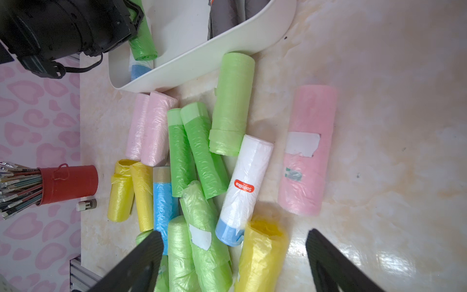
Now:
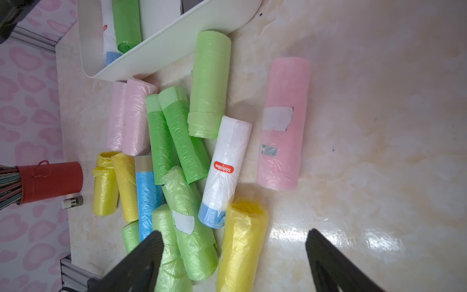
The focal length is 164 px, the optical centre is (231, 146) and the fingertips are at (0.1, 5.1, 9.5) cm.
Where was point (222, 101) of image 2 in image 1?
[244, 119]
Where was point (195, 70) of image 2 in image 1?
[219, 89]
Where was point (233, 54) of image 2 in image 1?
[257, 74]
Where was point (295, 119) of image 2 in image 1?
[322, 145]
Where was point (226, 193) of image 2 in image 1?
[245, 212]
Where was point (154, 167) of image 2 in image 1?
[172, 179]
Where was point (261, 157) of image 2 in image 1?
[284, 180]
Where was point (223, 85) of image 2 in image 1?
[245, 104]
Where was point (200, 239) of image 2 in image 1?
[217, 256]
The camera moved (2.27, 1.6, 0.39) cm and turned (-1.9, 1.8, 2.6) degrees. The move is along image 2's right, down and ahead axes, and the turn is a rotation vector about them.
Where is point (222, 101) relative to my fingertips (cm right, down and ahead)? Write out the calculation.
In image 1: (244, 119)
Lens distortion: small
Without the rotation = (244, 119) rotated by (1.9, -1.8, -2.6) degrees = (238, 113)
Parallax in x = 238 − 222 = 16 px
Pixels from centre = 238 − 231 = 7 px
Depth = (focal length × move right − pixels from centre × move ahead) / parallax = (164 × 2.27 − 7 × 0.39) / 16 = (372.28 − 2.73) / 16 = 369.55 / 16 = 23.1 cm
Right of the camera ≈ -1.2 cm
Down from the camera ≈ -6.0 cm
From the fingertips = (right, down, depth) − fingertips = (-1.2, -6.0, 23.1) − (0.1, 5.1, 9.5) = (-1.3, -11.1, 13.6) cm
Would the fingertips close on that exact spot? no
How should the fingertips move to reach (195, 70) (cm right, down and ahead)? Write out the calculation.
In image 1: (219, 89)
Lens distortion: small
Without the rotation = (219, 89) rotated by (1.9, -1.8, -2.6) degrees = (211, 83)
Parallax in x = 211 − 195 = 16 px
Pixels from centre = 211 − 231 = -20 px
Depth = (focal length × move right − pixels from centre × move ahead) / parallax = (164 × 2.27 − (-20) × 0.39) / 16 = (372.28 − (-7.8)) / 16 = 380.08 / 16 = 23.8 cm
Right of the camera ≈ -5.2 cm
Down from the camera ≈ -10.4 cm
From the fingertips = (right, down, depth) − fingertips = (-5.2, -10.4, 23.8) − (0.1, 5.1, 9.5) = (-5.3, -15.5, 14.3) cm
Would the fingertips close on that exact spot? no
